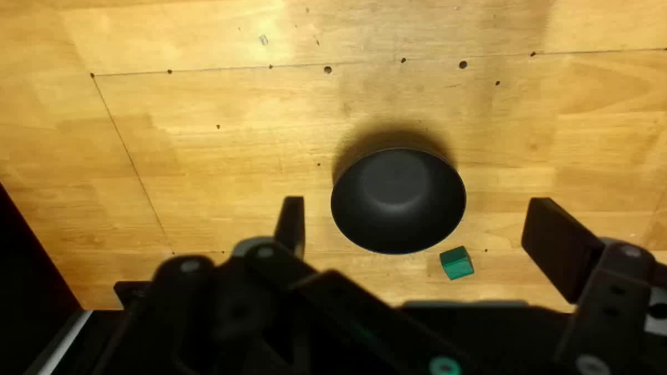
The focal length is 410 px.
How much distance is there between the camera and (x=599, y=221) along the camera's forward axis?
24.11 inches

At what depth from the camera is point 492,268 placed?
2.275 feet

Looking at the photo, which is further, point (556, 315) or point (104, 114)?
point (104, 114)

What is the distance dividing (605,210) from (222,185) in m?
0.576

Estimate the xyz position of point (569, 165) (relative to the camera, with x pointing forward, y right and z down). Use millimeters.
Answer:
(561, 330, -31)

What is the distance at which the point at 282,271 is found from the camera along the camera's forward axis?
106 mm

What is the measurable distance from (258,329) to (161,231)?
634 mm

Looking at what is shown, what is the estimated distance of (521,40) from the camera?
0.472 meters

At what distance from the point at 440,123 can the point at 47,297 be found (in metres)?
0.751

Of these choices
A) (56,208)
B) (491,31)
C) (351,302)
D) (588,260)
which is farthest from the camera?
(56,208)

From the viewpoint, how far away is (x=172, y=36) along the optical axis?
49.8 cm

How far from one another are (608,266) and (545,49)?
0.451m

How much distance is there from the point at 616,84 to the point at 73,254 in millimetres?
873

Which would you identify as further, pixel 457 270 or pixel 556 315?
pixel 457 270

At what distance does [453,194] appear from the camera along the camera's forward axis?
1.830 ft

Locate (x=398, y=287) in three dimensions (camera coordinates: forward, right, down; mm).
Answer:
(733, 120, 182)

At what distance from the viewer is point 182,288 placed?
0.322 feet

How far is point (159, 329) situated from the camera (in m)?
0.086

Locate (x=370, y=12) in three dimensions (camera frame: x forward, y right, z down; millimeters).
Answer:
(466, 43, -200)

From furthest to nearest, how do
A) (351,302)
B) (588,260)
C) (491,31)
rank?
(491,31) → (588,260) → (351,302)

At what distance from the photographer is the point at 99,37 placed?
19.92 inches

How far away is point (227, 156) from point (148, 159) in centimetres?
12.0
